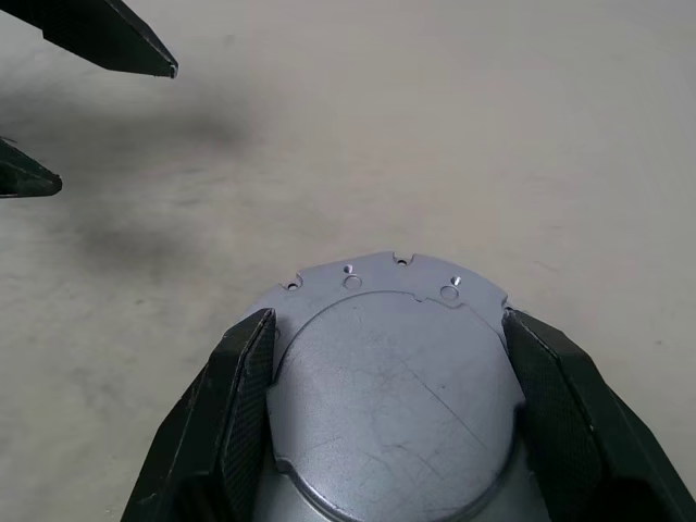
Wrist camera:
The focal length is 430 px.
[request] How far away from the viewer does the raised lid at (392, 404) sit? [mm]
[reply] 88
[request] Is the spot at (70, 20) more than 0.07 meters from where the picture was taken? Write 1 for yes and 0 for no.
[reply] 1
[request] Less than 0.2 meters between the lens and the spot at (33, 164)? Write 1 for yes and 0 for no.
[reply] 1
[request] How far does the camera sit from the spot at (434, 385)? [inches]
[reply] 3.6
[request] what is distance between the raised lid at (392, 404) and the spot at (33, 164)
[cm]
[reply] 10.5
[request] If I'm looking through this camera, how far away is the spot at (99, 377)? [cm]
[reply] 12.1
